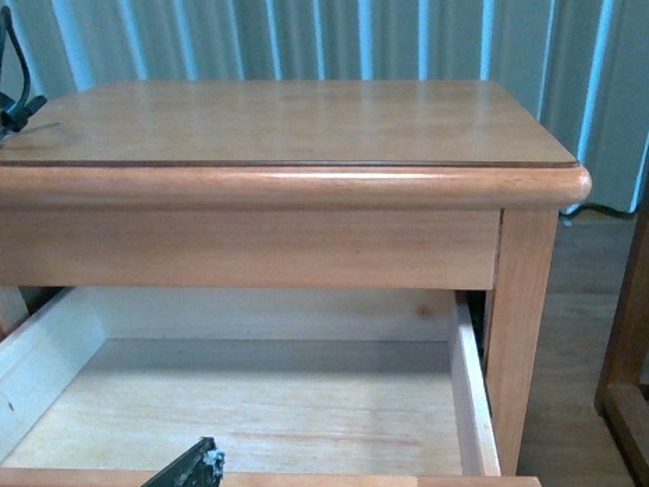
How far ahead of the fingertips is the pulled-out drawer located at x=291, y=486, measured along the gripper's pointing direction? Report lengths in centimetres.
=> 10.2 centimetres
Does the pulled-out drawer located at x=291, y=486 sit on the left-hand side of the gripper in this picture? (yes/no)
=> yes
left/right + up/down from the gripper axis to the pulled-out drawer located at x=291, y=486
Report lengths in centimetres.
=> left by 5.2 centimetres, down by 11.5 centimetres
